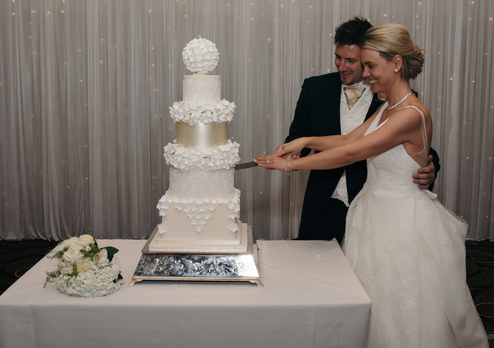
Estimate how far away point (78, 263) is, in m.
1.766
